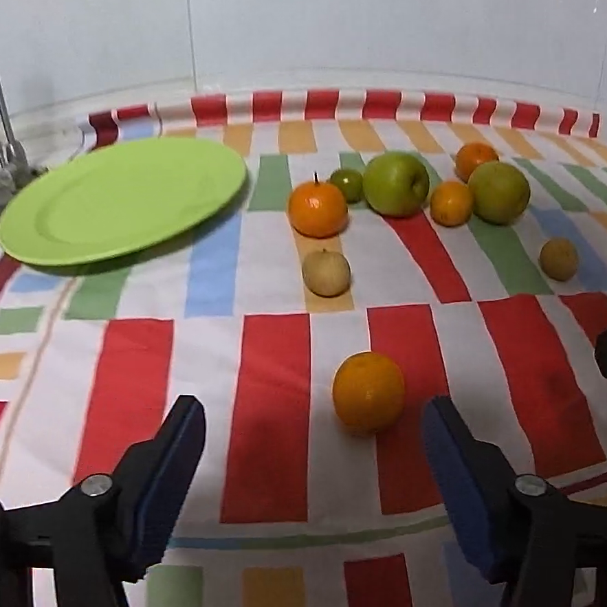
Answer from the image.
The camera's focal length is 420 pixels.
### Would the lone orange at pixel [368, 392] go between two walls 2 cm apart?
no

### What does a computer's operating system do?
It manages the computer's hardware and lets other programs run on it.

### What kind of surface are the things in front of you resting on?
A colourful striped cloth

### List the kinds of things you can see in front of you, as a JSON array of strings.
["plate", "orange fruits", "green fruits", "small tan round fruits", "striped cloth", "gripper fingers"]

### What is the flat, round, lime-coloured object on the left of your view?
It is an empty plate.

